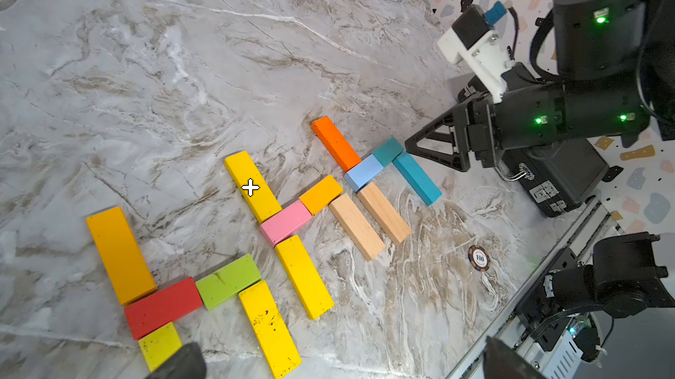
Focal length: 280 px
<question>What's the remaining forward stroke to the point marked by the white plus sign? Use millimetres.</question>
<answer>Around 253 mm forward.</answer>
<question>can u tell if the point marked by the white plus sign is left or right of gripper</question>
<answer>left</answer>
